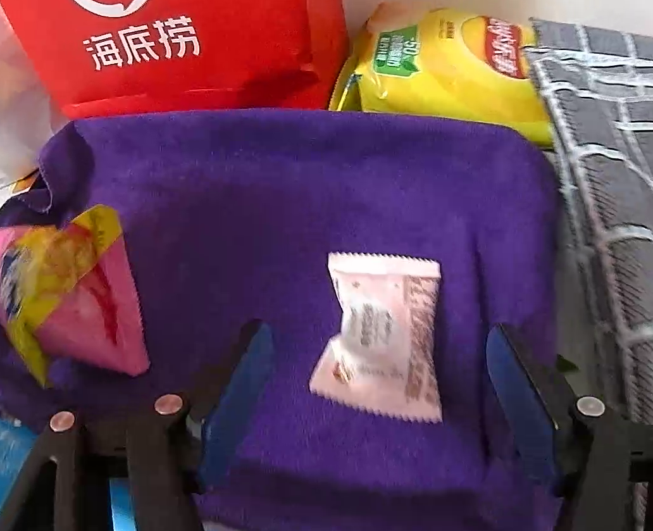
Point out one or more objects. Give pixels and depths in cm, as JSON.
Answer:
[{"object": "small pale pink snack packet", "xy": [385, 335], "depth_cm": 16.1}, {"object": "yellow packet", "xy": [453, 68], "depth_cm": 20.5}]

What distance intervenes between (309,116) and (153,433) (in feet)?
0.61

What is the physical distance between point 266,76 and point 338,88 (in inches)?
1.85

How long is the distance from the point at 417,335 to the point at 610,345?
0.09 meters

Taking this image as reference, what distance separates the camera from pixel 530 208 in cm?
16.3

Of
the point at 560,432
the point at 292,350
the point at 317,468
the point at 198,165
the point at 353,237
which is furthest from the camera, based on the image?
the point at 198,165

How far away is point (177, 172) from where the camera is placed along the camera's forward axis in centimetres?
24.7

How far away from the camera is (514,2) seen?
0.752 ft

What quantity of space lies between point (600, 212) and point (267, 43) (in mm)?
182

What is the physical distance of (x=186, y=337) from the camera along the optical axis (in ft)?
0.63

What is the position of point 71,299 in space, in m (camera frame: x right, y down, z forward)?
(-0.134, 0.021, 0.172)

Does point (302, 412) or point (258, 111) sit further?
point (258, 111)

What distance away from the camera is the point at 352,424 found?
0.16 metres

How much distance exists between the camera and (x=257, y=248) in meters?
0.21

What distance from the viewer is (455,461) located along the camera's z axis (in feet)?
0.46

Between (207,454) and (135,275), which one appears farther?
(135,275)

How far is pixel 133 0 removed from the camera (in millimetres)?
161

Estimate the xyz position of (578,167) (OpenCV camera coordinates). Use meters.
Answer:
(0.112, -0.042, 0.144)
